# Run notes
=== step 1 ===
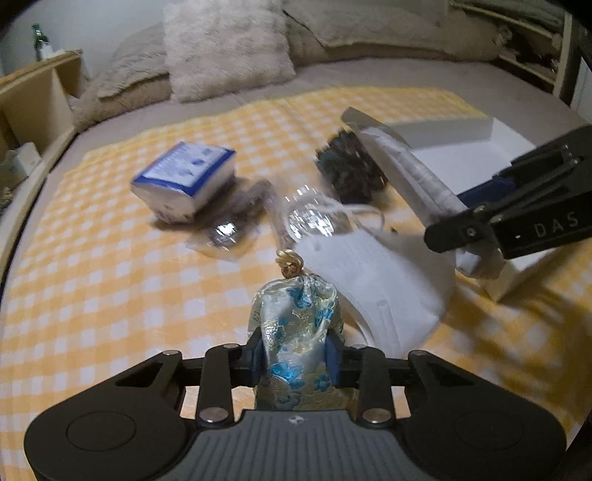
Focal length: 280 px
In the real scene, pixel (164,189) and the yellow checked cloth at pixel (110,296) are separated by 12.4 cm, point to point.
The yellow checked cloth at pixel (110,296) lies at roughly 23.5 cm from the camera.
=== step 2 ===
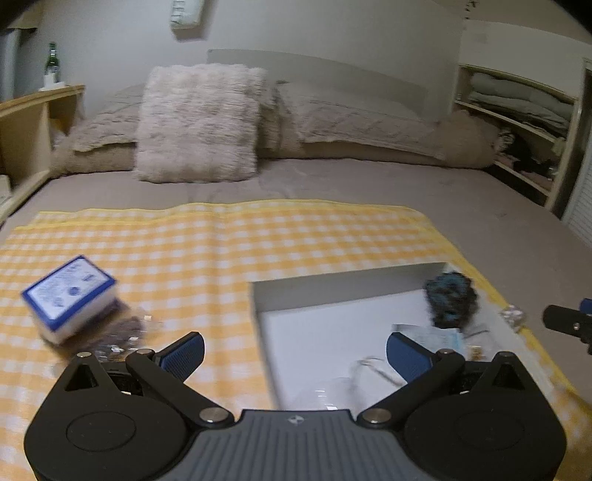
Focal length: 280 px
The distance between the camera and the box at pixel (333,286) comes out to 35.5 cm.
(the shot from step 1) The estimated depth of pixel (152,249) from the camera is 27.5 cm.
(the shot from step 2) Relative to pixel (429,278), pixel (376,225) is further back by 16.6 cm.
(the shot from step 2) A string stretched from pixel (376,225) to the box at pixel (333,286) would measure 27.4 cm.
